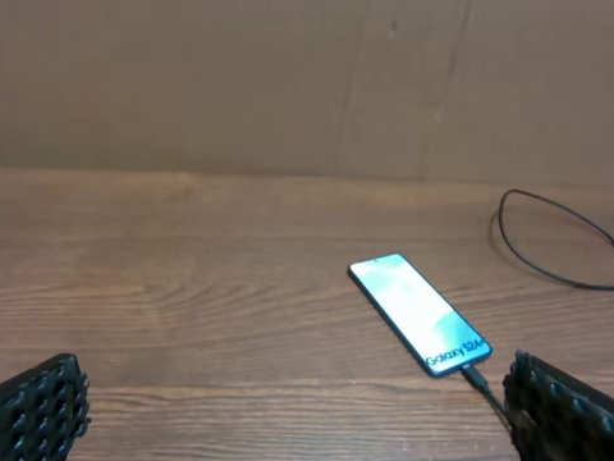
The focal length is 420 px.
Going straight from the brown cardboard wall near [259, 77] to the phone near [418, 311] covers 0.382 m.
Relative to the camera, the point at [425, 379] sits at a depth of 0.379 m.
In terms of distance to the camera, between the point at [114, 199] and the phone near [418, 311] the larger belongs to the point at [114, 199].
The distance separating the point at [444, 347] and the point at [114, 199] is roughly 0.451 m.
The estimated depth of the brown cardboard wall near [259, 77] from the camera is 0.585 m.
